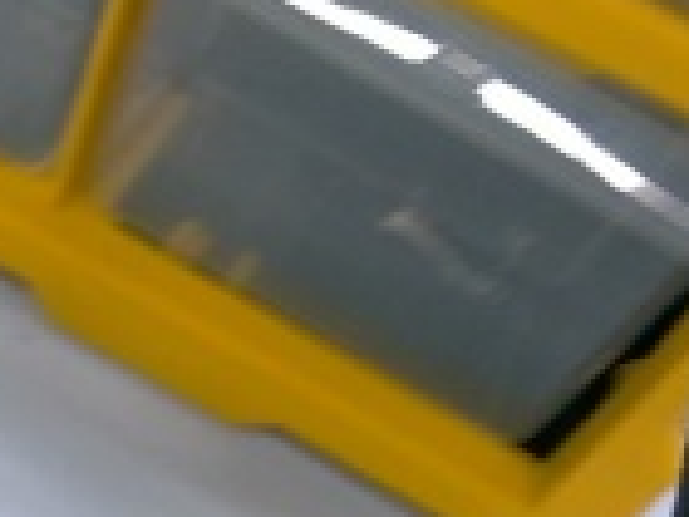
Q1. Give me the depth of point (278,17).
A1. 18.6 cm

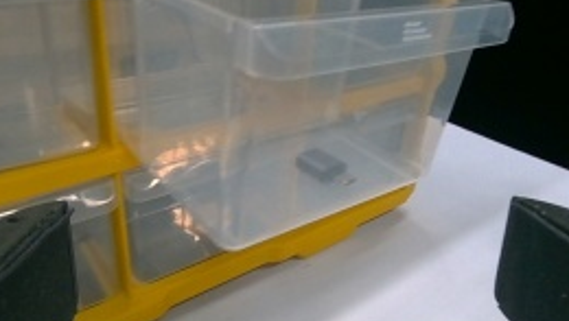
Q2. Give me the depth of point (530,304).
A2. 9.0 cm

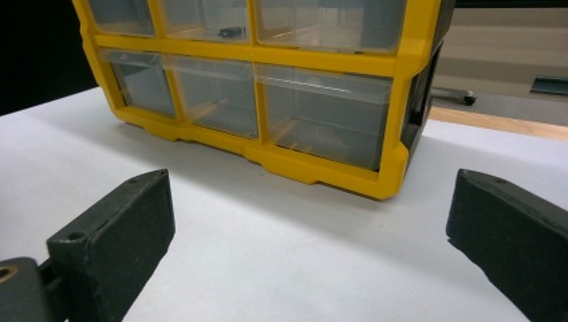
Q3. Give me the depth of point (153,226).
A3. 7.9 cm

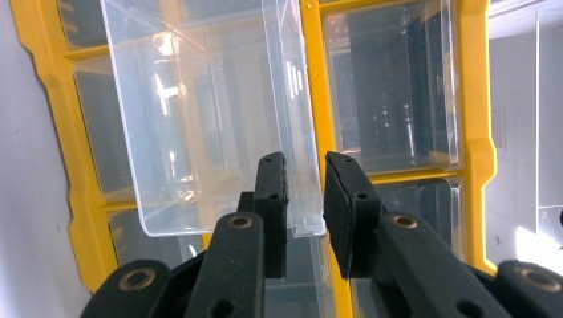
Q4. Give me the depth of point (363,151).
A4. 20.6 cm

